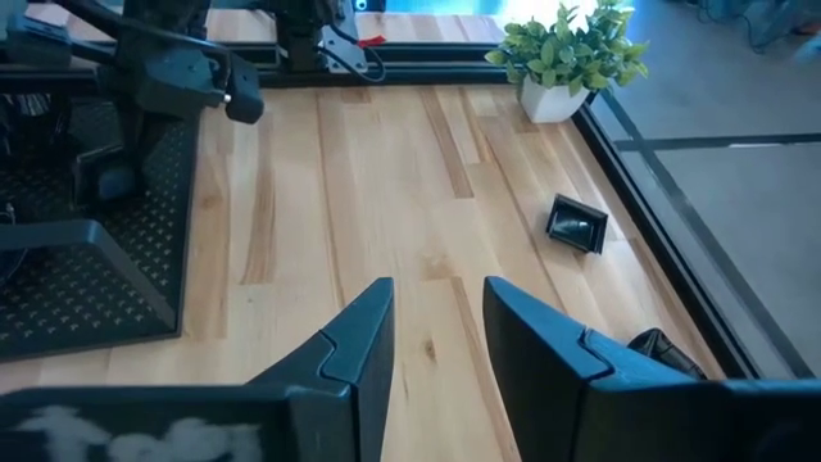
Along the gripper's pointing direction, the small black dish seen at (577, 222) lies ahead of the fingertips by 13.5 inches.
Relative to my fingers, the small black dish seen at (577, 222) is on my right.
